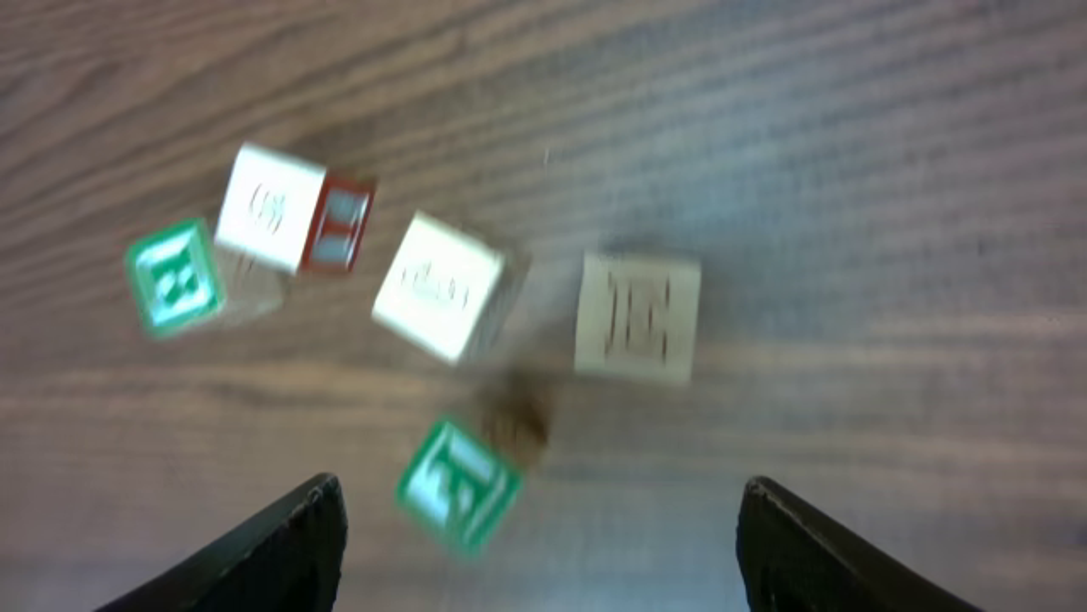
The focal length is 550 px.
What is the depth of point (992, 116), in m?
0.147
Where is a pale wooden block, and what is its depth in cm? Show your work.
Position in the image: (639, 289)
Edge pixels: (631, 378), (643, 258)
Size in the image = sqrt((643 - 631)**2 + (378 - 258)**2) = 121 px
True size ~ 3.1 cm
Depth = focal length * true size / size in the image = 550 * 3.1 / 121 = 14.1 cm
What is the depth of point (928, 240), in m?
0.152
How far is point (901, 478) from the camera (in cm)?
15.6
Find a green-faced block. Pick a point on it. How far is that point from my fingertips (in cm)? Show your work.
Where the fingertips would meet: at (537, 506), depth ~ 9.5 cm
Green-faced block: at (459, 487), depth ~ 15.2 cm
Ahead = object depth - fingertip depth = 15.2 - 9.5 = 5.7 cm
Right of the fingertips ~ -2.2 cm
Down from the fingertips ~ 1.6 cm
Straight-line distance = sqrt(ahead**2 + right**2 + down**2) = sqrt(5.7**2 + (-2.2)**2 + 1.6**2) = 6.3 cm
